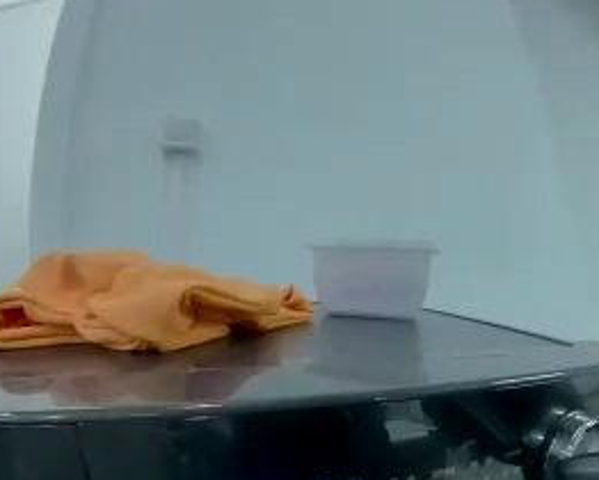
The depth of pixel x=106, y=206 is 86 centimeters.
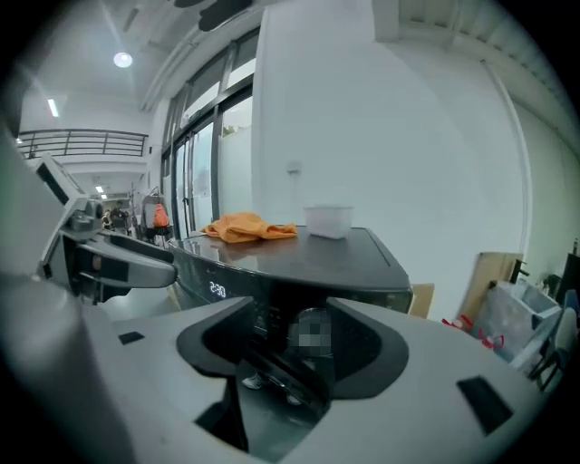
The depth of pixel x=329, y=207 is 35 centimeters.
